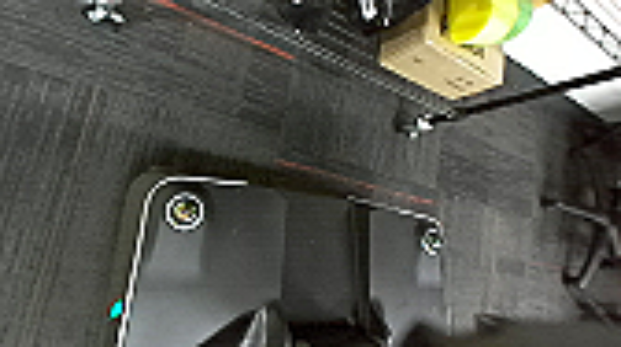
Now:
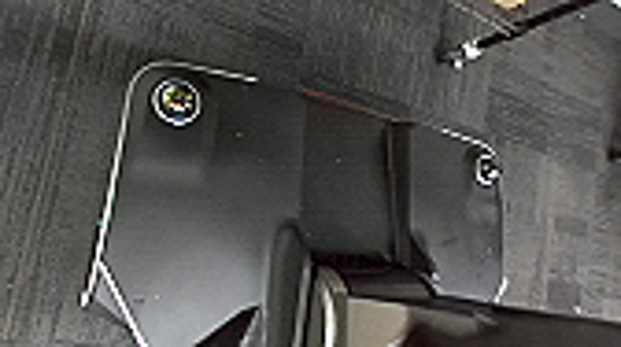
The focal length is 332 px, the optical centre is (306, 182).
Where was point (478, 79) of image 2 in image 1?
[431, 144]
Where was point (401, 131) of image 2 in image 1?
[362, 212]
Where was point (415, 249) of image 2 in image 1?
[374, 315]
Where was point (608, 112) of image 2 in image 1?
[540, 165]
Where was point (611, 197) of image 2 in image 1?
[544, 238]
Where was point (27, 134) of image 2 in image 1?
[35, 216]
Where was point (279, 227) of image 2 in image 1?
[263, 307]
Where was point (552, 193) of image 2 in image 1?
[494, 239]
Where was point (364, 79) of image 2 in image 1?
[334, 149]
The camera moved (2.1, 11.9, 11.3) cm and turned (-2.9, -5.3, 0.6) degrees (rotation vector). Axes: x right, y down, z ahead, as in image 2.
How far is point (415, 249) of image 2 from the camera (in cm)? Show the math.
Same point in image 1: (374, 315)
Lens distortion: small
Without the rotation = (374, 315) rotated by (2.9, 5.3, -0.6) degrees = (406, 298)
Parallax in y = 298 - 249 = 49 px
Pixels from centre = 298 - 182 = 116 px
Depth = (focal length * move down - pixels from centre * move ahead) / parallax = (332 * 11.9 - 116 * 11.3) / 49 = (3950.8 - 1310.8) / 49 = 2640 / 49 = 53.9 cm
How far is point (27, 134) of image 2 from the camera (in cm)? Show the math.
Same point in image 1: (35, 216)
Lens distortion: small
Without the rotation = (35, 216) rotated by (2.9, 5.3, -0.6) degrees = (84, 200)
Parallax in y = 200 - 134 = 66 px
Pixels from centre = 200 - 182 = 18 px
Depth = (focal length * move down - pixels from centre * move ahead) / parallax = (332 * 11.9 - 18 * 11.3) / 66 = (3950.8 - 203.4) / 66 = 3747.4 / 66 = 56.8 cm
